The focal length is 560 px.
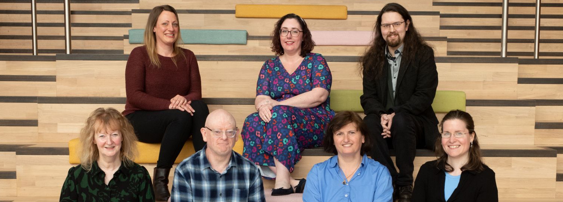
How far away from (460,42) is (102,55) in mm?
3071

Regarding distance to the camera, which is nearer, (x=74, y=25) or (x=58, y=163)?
(x=58, y=163)

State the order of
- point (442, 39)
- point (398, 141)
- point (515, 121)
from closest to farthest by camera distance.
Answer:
point (398, 141) < point (515, 121) < point (442, 39)

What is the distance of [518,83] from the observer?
135 inches

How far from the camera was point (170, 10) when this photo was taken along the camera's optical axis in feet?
9.50

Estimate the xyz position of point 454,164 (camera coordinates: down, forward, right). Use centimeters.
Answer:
(25, 222, 69)

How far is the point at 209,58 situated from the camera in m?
3.43

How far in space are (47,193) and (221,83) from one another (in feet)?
3.82

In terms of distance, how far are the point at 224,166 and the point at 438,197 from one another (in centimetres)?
84

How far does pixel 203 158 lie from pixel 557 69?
2.56m

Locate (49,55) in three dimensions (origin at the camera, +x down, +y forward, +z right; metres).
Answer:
(-0.29, 3.50, -1.46)

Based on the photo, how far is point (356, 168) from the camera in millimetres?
2231

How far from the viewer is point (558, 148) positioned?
320cm

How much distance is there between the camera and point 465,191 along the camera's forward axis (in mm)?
2146

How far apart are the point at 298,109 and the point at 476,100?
111 centimetres

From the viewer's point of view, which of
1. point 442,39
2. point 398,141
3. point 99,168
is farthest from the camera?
point 442,39

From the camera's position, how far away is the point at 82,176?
2127 millimetres

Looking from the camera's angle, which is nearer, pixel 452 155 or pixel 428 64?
pixel 452 155

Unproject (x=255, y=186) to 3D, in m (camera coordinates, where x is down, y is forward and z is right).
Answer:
(0.33, 2.17, -0.10)

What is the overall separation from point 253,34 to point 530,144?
2129 mm

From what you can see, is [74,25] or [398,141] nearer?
[398,141]

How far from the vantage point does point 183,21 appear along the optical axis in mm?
4369

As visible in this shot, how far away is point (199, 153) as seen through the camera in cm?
214
